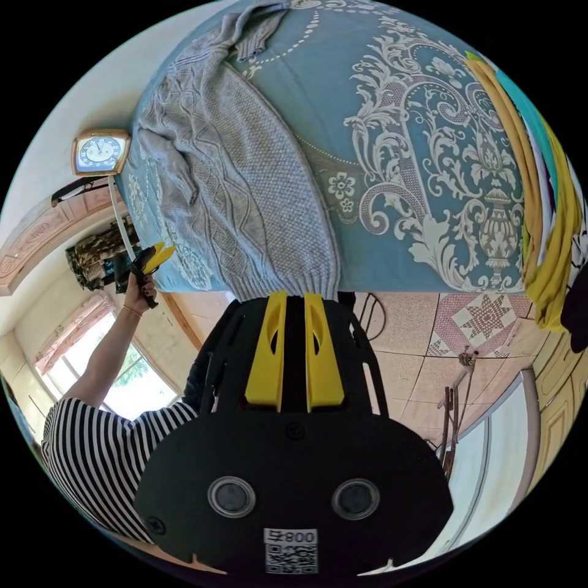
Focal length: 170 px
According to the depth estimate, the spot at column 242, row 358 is 2.8 inches from the camera.
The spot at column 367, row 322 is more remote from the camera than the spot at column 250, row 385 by 33.8 inches.
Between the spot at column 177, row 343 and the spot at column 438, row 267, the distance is 130.7 inches.
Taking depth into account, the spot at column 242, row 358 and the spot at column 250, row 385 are 0.5 inches apart.
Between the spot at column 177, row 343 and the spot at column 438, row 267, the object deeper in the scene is the spot at column 177, row 343.
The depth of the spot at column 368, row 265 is 9.5 inches.
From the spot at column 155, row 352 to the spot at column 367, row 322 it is 122.7 inches.
